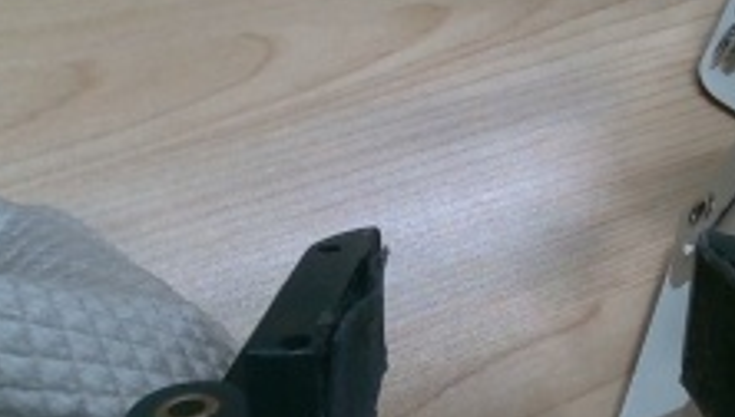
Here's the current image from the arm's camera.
- Which of the point at (x=266, y=398) and the point at (x=124, y=200) is at the front, depth-wise?
- The point at (x=266, y=398)
- Which of the point at (x=405, y=24) and the point at (x=183, y=253) is at the front, depth-wise?
- The point at (x=183, y=253)
- From where this photo was taken, how far away is the point at (x=223, y=319)? Answer in inches.
- 6.1 in
- The point at (x=233, y=147): more than 16 in from the lens or not?
- No
- Tell me the distance between the camera and the point at (x=150, y=163). Answer in inches.
- 6.6 in
